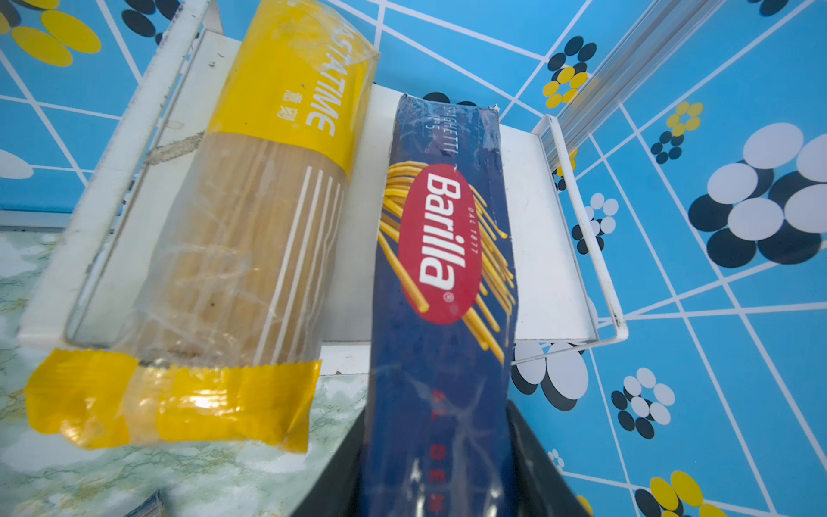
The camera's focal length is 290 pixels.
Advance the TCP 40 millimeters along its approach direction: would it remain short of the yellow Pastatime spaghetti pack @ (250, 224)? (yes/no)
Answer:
yes
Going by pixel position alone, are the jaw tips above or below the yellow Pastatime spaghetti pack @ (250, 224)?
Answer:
below
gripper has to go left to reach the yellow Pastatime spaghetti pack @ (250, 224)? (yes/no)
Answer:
yes
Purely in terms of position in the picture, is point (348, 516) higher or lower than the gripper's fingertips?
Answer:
lower
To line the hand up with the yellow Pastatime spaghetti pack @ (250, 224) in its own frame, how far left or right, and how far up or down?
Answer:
left 78 millimeters / up 42 millimeters
